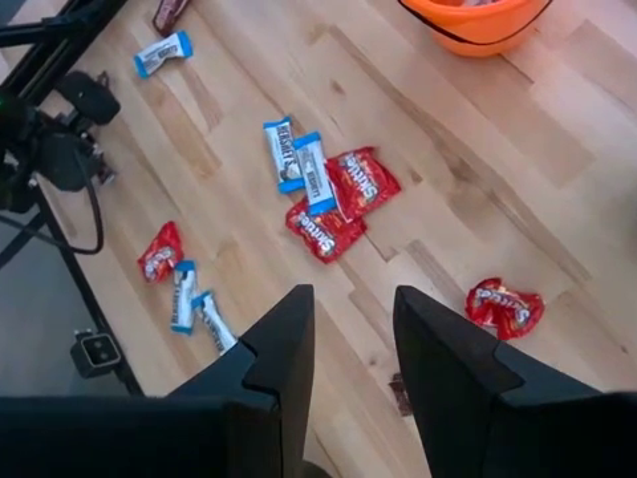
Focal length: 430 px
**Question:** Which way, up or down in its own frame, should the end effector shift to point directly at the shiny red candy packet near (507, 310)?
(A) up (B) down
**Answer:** B

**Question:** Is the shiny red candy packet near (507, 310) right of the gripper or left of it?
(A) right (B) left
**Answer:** A

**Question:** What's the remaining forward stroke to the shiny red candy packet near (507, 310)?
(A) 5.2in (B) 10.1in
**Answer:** B

